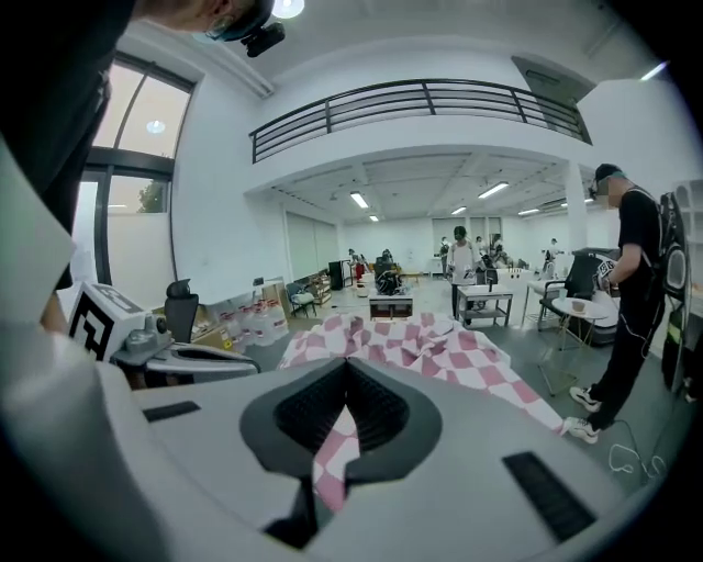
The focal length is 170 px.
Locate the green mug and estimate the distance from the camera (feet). I don't see a green mug.
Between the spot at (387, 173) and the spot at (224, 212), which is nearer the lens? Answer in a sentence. Pretty sure it's the spot at (224, 212).
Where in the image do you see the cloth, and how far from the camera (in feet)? (439, 345), 1.7 feet
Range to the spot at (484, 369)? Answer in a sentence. It's about 1.3 feet away.
